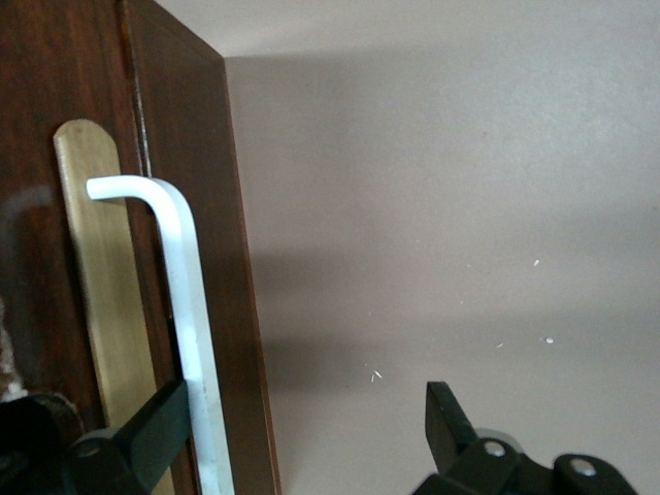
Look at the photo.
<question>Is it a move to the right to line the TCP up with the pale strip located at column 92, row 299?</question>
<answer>no</answer>
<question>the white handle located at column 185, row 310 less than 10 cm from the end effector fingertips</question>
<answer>yes</answer>
